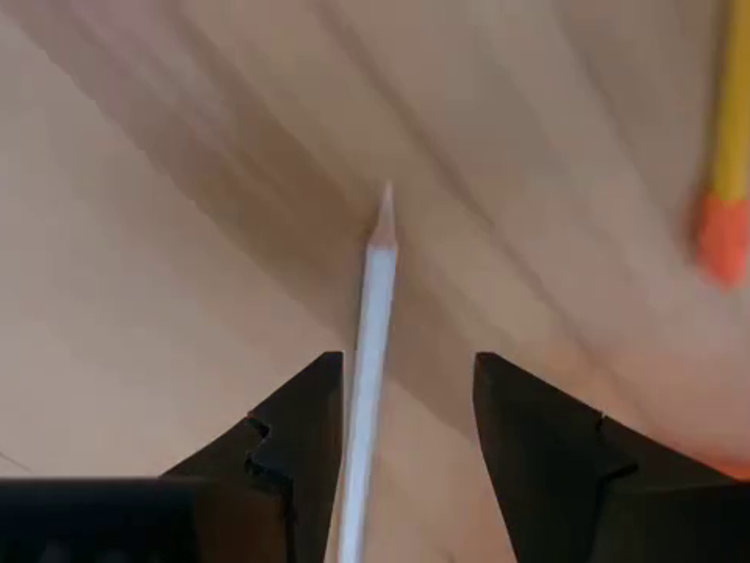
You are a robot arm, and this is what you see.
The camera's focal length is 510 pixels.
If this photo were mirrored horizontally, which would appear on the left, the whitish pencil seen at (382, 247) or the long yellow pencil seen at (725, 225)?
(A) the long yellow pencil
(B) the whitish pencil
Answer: (A) the long yellow pencil
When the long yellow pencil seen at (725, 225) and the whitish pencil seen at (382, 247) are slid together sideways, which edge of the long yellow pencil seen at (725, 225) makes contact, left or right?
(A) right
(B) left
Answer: (B) left
